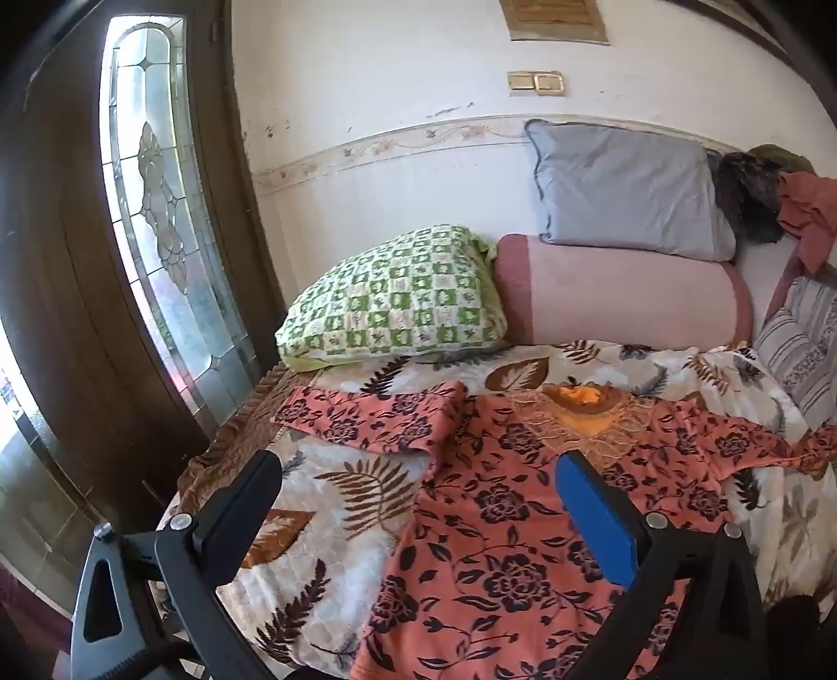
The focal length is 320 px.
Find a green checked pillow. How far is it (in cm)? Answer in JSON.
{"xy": [419, 293], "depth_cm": 66.7}
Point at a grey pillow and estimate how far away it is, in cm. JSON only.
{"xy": [614, 187], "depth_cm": 64.0}
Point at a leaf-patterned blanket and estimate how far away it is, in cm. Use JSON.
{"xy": [303, 591], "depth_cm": 30.2}
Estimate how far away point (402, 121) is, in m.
0.814
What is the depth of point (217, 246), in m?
0.887
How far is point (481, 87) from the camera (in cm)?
69.2
